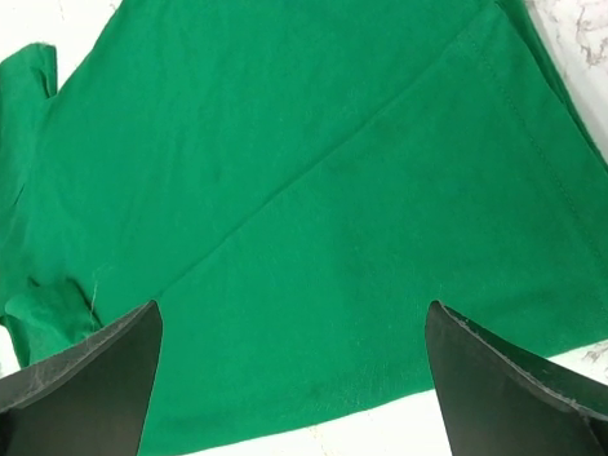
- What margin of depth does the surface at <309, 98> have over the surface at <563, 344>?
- 7.8 cm.
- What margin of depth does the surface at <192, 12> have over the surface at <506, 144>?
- 12.4 cm.
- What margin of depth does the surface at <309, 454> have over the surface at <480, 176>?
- 7.3 cm.
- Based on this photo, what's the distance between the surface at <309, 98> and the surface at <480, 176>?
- 10.1 cm.
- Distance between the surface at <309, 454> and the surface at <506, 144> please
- 19.6 cm.
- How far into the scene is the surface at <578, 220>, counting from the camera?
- 18.4 cm.
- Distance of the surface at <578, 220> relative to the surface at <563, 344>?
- 4.7 cm.
